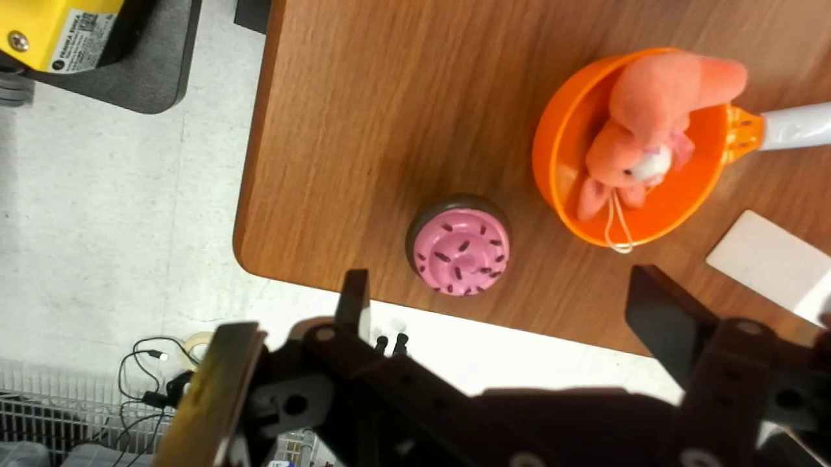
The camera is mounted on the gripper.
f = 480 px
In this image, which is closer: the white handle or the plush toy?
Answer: plush toy
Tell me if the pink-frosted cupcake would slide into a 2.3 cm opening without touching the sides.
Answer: No.
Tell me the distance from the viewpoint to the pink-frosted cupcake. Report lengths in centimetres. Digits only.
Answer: 20.4
